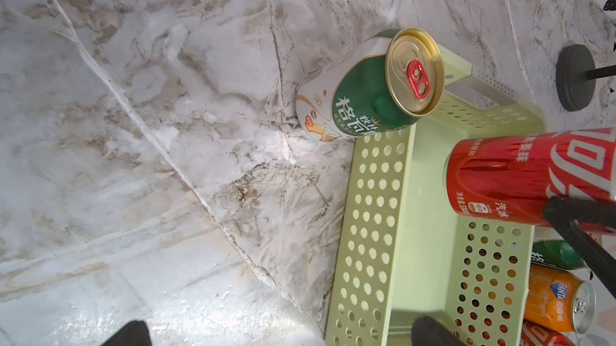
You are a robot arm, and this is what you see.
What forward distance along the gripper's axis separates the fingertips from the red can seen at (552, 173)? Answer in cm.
8.9 cm.

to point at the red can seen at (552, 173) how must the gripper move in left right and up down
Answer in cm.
Right: 16.8 cm / up: 1.5 cm.

